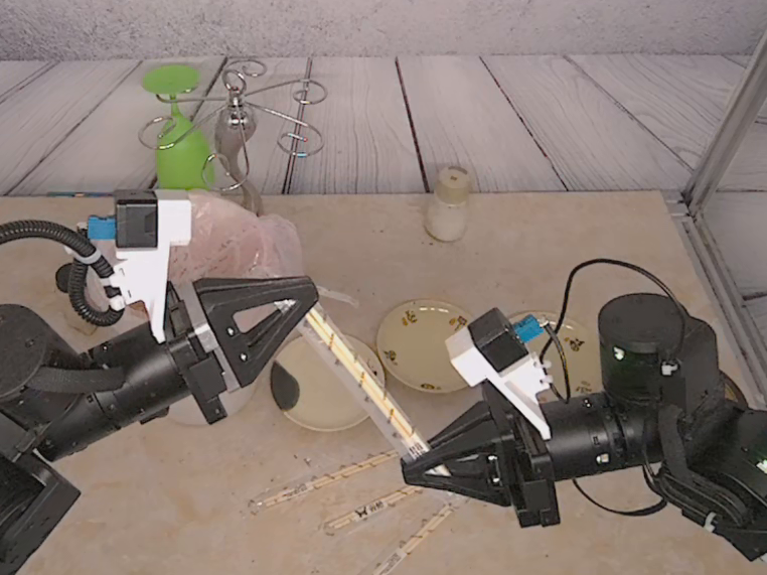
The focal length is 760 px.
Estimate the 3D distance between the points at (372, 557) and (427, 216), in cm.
52.7
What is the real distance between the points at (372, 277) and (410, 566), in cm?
42.9
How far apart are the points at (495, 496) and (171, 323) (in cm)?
27.3
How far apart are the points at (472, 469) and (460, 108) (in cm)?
69.7
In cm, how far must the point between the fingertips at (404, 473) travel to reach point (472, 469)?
5.5
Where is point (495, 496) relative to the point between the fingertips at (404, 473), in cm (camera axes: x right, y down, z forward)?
6.4, 1.1, -1.9
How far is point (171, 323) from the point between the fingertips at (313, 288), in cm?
10.2
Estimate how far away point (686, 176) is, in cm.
124.6
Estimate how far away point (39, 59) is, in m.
1.082
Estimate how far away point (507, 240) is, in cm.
118.9
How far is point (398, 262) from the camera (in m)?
1.162
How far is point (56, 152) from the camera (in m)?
1.208
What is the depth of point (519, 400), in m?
0.524
